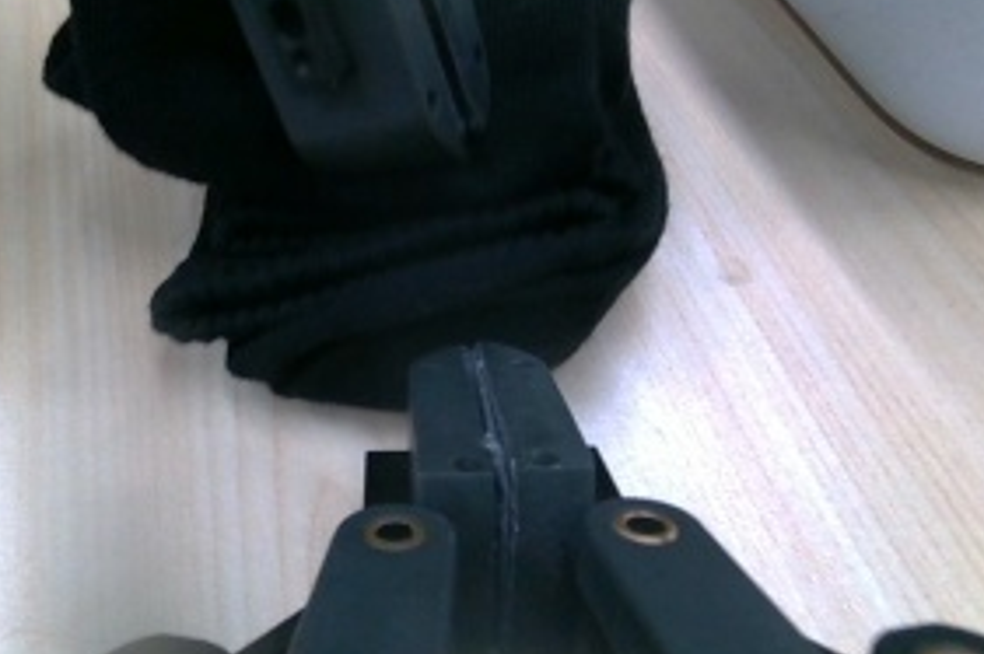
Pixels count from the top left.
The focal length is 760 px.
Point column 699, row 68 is 0.000 m above the table.
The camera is 0.114 m above the table.
